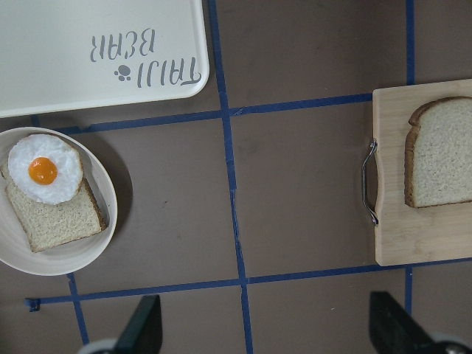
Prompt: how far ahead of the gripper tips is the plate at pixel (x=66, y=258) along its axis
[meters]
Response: The axial distance from the jaws to the plate at pixel (x=66, y=258) is 0.305 meters.

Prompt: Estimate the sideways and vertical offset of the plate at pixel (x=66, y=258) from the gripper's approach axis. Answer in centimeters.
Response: Aligning the claw with the plate at pixel (x=66, y=258) in gripper coordinates takes 24.9 centimeters to the left and 8.9 centimeters down.

